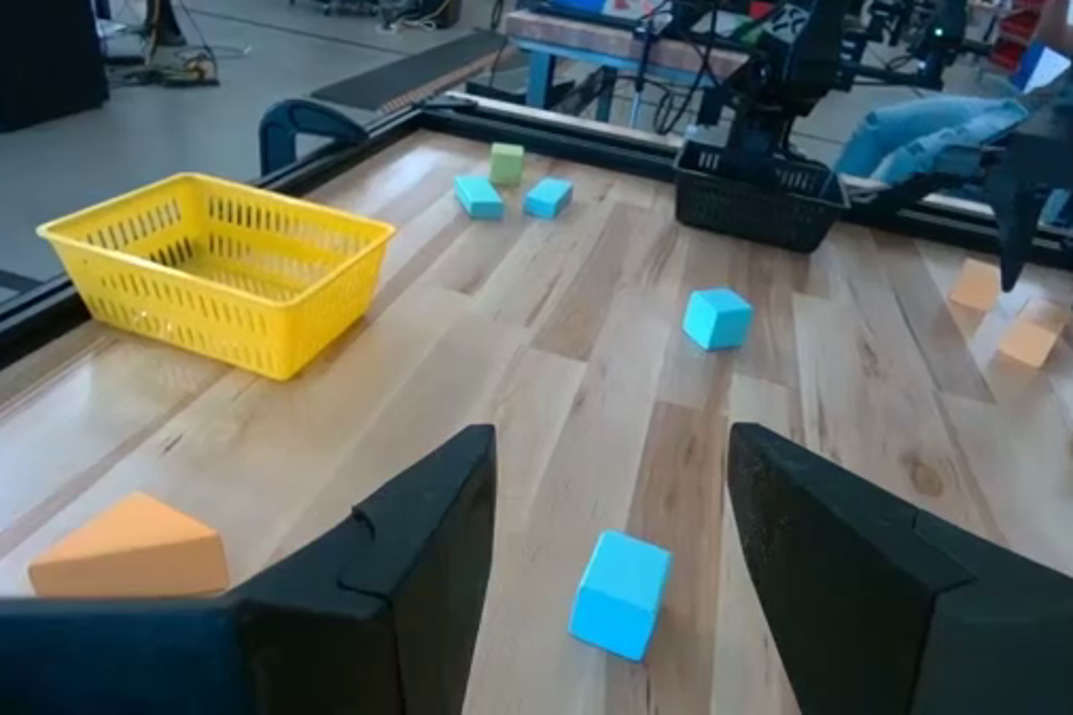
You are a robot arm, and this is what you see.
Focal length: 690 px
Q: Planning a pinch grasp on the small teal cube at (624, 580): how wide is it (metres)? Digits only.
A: 0.029
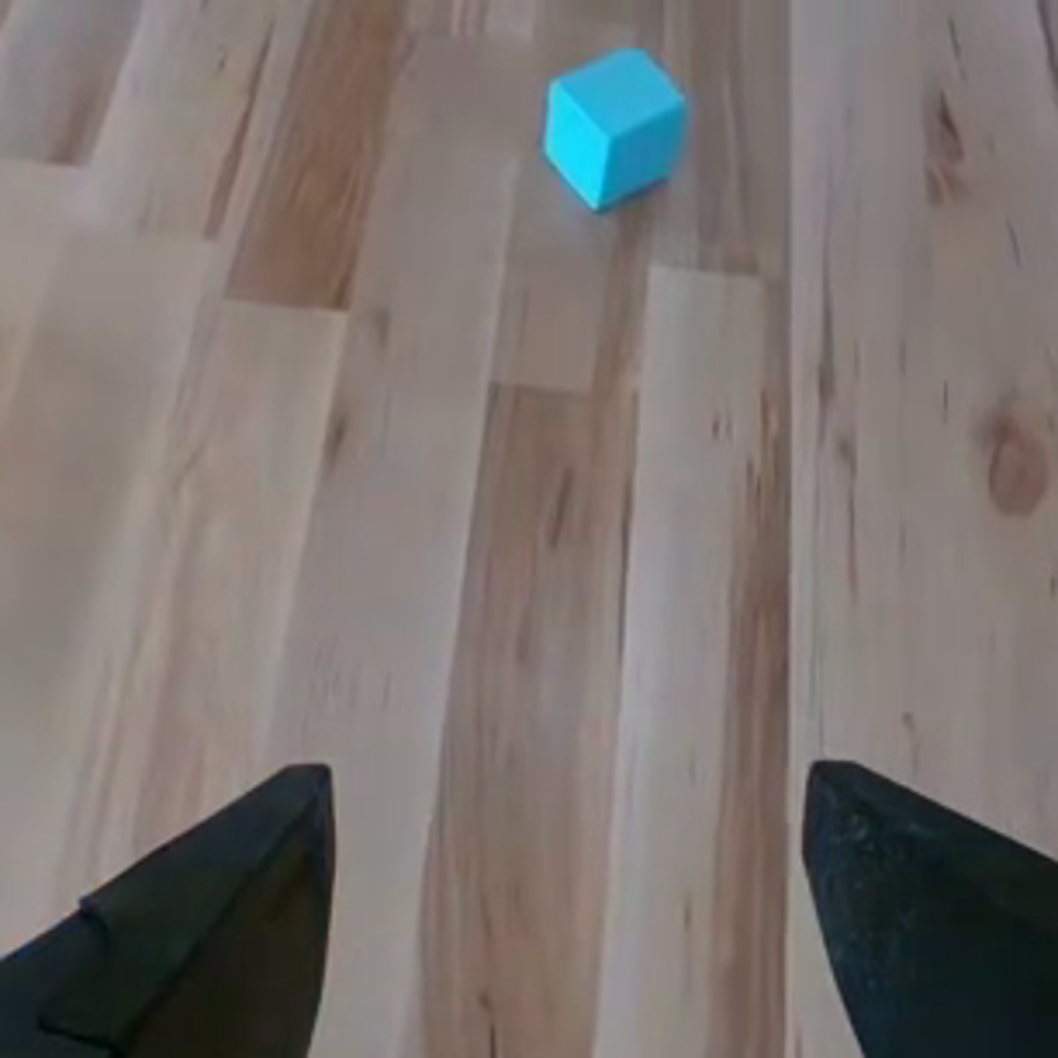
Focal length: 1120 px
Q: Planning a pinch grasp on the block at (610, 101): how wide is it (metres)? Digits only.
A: 0.044
